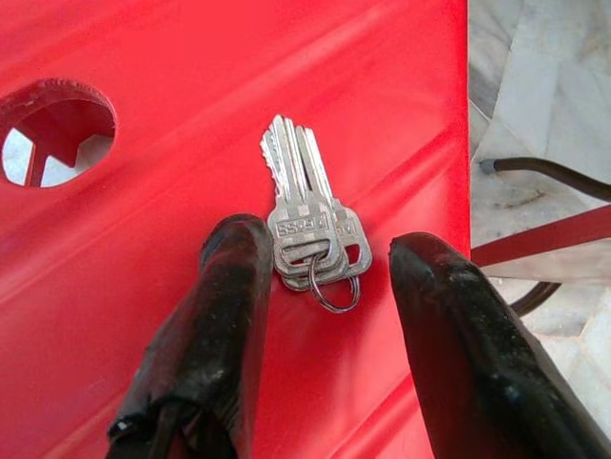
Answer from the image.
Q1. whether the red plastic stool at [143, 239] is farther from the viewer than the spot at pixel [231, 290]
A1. Yes

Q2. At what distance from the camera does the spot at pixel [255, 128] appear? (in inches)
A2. 4.6 in

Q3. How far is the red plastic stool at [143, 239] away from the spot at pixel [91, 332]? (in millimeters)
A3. 26 mm

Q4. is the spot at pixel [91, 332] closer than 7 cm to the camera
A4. No

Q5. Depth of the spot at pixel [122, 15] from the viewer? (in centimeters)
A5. 11.4 cm

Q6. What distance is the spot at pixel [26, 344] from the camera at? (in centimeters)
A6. 9.3 cm

